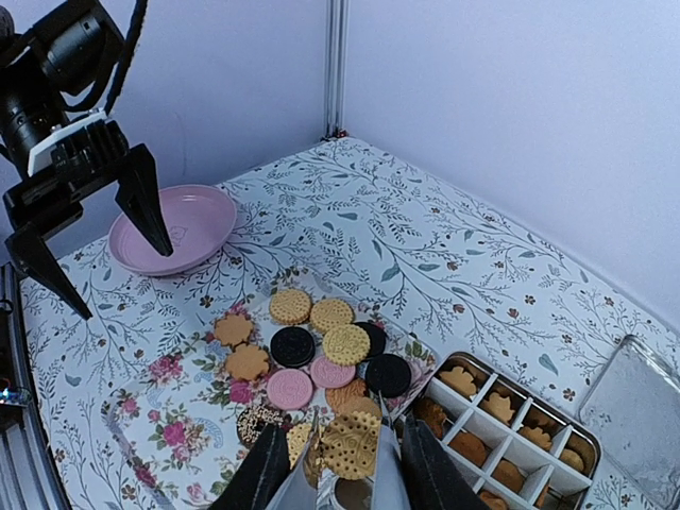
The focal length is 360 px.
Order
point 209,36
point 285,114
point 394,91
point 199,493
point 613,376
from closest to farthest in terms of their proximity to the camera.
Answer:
point 199,493 < point 613,376 < point 209,36 < point 394,91 < point 285,114

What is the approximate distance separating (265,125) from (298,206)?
0.24 meters

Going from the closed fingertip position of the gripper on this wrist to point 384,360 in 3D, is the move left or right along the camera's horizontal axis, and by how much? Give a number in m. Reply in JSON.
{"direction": "right", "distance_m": 0.042}

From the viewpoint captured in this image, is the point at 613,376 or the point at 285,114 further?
the point at 285,114

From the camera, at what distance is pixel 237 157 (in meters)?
0.69

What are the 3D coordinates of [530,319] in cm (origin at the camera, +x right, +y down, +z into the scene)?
(23.9, 8.4, 40.9)

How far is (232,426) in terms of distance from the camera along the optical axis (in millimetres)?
302

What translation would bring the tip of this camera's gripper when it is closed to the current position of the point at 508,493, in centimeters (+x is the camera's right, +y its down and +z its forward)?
(12.7, 13.3, 12.2)

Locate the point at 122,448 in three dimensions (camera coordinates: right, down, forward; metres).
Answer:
(-0.200, 0.180, 0.256)

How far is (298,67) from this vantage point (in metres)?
0.67

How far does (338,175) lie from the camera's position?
0.64 m

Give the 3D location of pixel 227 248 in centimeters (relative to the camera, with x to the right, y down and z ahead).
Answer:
(-15.7, -0.6, 48.6)

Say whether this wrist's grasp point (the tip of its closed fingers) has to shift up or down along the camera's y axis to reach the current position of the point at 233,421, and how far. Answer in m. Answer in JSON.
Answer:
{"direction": "down", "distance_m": 0.106}

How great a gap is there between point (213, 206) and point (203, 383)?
0.958ft

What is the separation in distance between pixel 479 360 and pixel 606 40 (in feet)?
1.45

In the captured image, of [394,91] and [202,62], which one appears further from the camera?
[394,91]

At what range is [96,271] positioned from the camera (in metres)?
0.44

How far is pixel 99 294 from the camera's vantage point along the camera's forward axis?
40.8 centimetres

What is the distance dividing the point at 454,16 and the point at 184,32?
1.439ft

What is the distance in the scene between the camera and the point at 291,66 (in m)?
0.66

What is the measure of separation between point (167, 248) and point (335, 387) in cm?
19.5

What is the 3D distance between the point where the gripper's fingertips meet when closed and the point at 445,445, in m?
0.20

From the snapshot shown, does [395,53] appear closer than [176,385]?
No

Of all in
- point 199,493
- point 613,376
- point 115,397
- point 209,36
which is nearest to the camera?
point 199,493

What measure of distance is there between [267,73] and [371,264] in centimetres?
43.1

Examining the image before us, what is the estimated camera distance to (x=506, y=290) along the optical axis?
44.6 cm

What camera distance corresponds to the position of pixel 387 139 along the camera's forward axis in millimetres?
721
